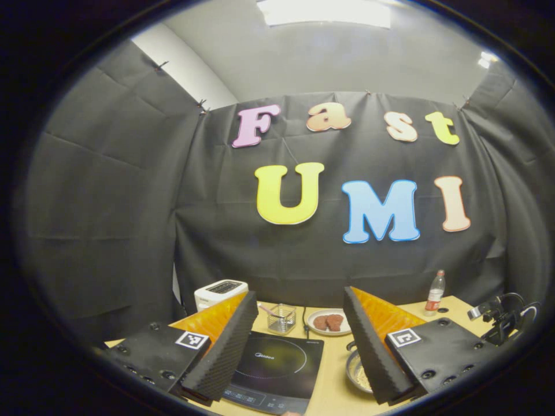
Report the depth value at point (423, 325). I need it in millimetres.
53 mm
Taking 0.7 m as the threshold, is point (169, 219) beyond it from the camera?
yep
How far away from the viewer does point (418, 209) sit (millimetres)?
704 mm
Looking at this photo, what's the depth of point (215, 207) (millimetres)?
1012 mm
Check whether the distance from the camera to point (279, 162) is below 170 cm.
yep
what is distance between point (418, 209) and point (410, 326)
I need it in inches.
34.7 in
